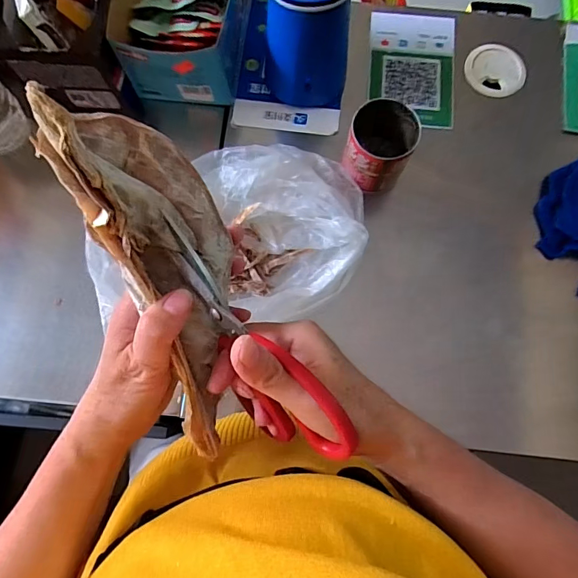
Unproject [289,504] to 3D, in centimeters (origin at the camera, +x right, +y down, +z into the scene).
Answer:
(0.0, 12.2, 23.7)

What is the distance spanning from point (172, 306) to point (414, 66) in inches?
16.72

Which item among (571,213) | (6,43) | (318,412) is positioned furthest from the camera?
(571,213)

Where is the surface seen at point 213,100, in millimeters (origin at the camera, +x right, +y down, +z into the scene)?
(-84, -207, 463)

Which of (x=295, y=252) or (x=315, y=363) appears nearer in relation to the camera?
(x=315, y=363)

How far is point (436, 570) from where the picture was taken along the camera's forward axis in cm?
22.8

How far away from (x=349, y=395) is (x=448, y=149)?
353 mm

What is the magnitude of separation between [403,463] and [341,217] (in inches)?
9.02

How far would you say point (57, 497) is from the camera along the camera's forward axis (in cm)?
24.6

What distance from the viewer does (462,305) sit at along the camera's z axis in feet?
1.405

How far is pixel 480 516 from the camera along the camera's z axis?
256 mm

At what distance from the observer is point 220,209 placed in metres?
0.400

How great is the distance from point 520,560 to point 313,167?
35.0 centimetres

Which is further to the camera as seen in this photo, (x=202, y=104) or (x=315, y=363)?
(x=202, y=104)

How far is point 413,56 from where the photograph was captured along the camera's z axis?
1.618 ft

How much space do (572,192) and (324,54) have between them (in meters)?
0.295

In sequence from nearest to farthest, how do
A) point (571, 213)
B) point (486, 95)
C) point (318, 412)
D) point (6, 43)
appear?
point (318, 412)
point (6, 43)
point (571, 213)
point (486, 95)

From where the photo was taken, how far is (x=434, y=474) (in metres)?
0.245

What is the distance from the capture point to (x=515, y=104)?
486 millimetres

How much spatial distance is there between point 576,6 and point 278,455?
178.8 centimetres

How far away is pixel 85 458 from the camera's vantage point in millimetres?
248

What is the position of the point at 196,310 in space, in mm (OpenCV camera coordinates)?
(-59, 14, 268)

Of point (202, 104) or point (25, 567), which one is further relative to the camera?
point (202, 104)
